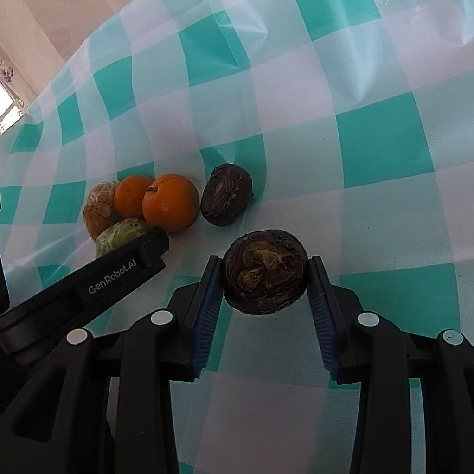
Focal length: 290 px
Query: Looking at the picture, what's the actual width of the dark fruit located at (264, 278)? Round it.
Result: 3 centimeters
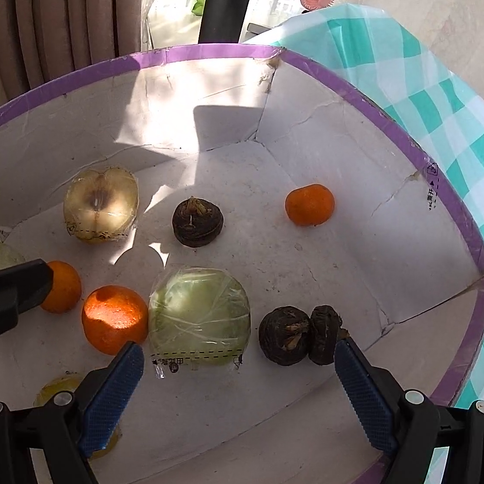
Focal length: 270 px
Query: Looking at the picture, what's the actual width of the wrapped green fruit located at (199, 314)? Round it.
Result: 6 centimeters
